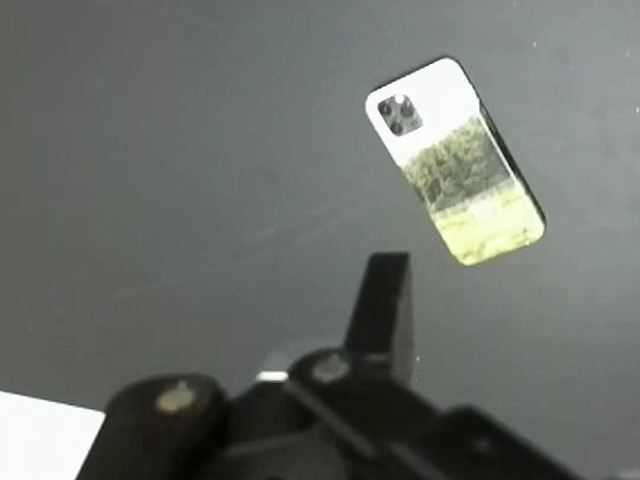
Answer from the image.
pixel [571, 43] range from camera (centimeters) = 54.9
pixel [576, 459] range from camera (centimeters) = 72.4
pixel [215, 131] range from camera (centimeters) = 68.4
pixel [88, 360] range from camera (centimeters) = 86.0
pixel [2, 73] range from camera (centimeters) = 72.7
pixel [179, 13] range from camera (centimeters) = 64.5
